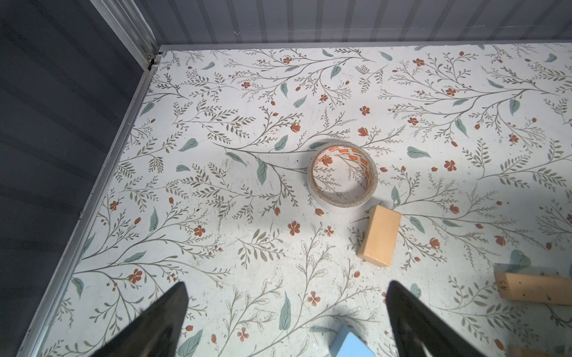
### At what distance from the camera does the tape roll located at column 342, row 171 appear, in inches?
11 inches, roughly.

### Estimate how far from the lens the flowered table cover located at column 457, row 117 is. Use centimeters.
Close to 31 centimeters.

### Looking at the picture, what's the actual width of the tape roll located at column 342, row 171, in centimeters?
Approximately 9 centimeters.

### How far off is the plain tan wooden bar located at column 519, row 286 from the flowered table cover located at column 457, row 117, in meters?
Best guess: 0.22 meters.

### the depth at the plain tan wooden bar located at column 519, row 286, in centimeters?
About 21 centimeters from the camera.

